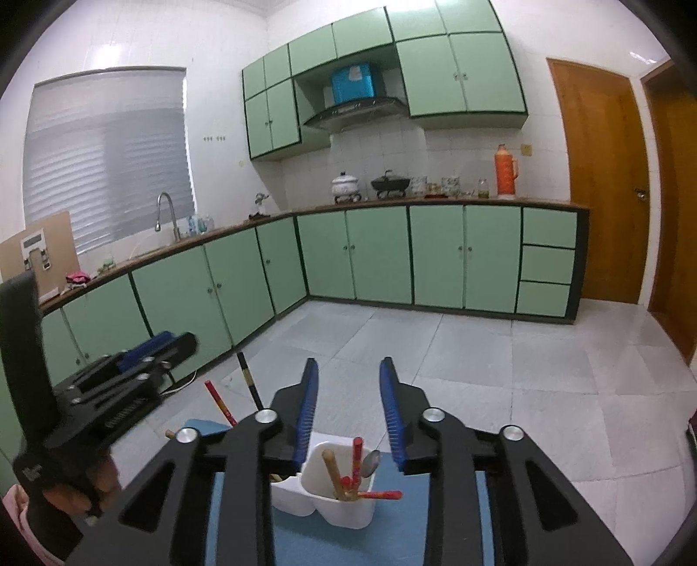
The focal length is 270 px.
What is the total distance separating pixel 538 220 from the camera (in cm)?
122.2

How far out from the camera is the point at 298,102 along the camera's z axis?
176.4 cm

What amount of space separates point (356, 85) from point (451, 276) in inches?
63.91

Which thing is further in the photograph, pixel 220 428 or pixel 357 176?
pixel 357 176

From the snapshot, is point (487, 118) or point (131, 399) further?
point (487, 118)

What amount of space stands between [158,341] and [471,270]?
167.5 centimetres

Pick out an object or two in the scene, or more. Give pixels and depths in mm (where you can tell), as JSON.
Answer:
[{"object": "metal spoon", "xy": [370, 463], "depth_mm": 228}, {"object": "wooden stick", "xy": [332, 473]}, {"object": "grey tiled floor", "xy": [501, 370], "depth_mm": 1139}]

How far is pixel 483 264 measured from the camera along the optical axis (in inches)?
59.15

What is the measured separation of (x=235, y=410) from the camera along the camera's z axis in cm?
112.7

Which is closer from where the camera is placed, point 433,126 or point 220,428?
point 220,428

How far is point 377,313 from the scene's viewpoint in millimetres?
1935

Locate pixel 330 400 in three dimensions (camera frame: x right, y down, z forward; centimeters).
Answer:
(-8.1, 47.5, 116.3)

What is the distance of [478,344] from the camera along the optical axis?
137.4 cm

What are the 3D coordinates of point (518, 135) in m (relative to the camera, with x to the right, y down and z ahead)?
(1.275, -1.214, 1.440)

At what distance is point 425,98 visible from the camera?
1.313 m

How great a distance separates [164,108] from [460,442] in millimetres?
2426

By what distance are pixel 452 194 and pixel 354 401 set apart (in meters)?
1.350

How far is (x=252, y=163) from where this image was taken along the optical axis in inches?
87.06
